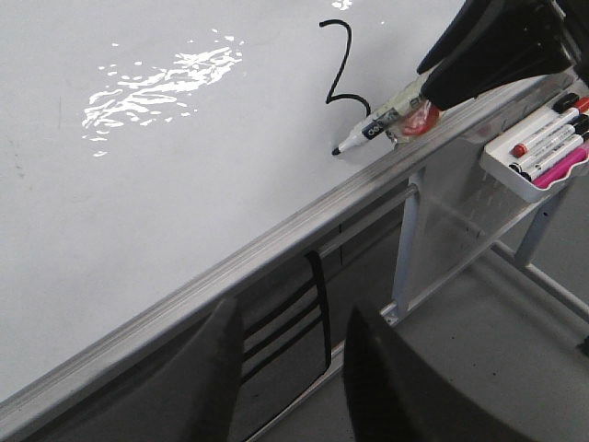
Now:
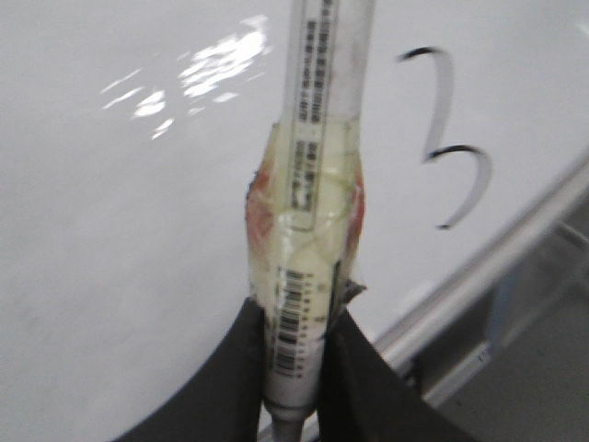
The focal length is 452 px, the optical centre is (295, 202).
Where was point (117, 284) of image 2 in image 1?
[93, 150]
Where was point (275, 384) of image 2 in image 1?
moved
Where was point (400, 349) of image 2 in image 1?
[300, 236]
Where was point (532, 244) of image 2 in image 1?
[401, 173]
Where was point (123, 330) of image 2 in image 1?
[95, 184]
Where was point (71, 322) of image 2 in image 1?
[58, 172]
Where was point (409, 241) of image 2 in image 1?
[311, 158]
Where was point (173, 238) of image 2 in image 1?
[136, 125]
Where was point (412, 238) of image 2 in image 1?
[313, 156]
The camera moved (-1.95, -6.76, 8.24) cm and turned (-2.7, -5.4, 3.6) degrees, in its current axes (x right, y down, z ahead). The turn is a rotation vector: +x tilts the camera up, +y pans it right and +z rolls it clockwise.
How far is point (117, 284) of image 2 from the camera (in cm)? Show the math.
Same point in image 1: (93, 150)
Lens distortion: small
Corrected for the turn = (93, 150) rotated by (2.7, 5.4, -3.6) degrees = (138, 142)
Parallax in y = 142 - 284 = -142 px
Pixels from centre = 142 - 202 = -60 px
Depth = (focal length × move down - pixels from centre × move ahead) / parallax = (452 × (-6.76) - (-60) × 8.24) / (-142) = (-3055.52 - (-494.4)) / (-142) = -2561.12 / (-142) = 18.0 cm
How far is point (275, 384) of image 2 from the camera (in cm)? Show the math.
Same point in image 1: it moved, so can't triangulate
Estimated depth ≈ 9.3 cm
